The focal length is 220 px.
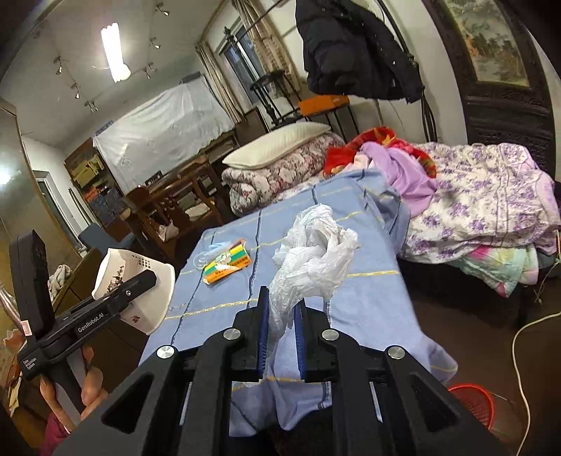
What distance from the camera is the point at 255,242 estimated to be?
0.496 meters

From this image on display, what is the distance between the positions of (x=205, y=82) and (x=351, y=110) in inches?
101.37

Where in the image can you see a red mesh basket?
(473, 403)

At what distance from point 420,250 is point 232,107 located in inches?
117.40

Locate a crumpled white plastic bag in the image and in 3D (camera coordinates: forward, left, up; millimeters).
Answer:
(316, 252), at (119, -19, -8)

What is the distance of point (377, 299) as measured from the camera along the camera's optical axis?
0.248 metres

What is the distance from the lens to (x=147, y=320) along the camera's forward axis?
7.14 inches

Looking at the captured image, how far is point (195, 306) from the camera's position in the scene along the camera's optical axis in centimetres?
40.1

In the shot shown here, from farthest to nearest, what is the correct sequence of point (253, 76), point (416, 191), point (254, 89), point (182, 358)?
point (253, 76) → point (254, 89) → point (416, 191) → point (182, 358)

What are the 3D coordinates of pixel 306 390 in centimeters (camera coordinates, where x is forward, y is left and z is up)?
(21.4, -3.0, -18.4)

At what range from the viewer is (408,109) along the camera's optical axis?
1.055 meters

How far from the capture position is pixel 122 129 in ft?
7.136

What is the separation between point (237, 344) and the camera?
7.5cm

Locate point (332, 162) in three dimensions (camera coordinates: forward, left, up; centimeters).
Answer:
(115.1, -28.7, 43.4)

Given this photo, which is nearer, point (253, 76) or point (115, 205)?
point (253, 76)

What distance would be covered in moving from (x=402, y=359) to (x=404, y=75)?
3.813 ft

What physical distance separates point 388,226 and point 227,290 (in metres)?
0.461

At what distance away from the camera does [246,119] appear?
2676mm

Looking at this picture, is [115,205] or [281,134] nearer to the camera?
[281,134]
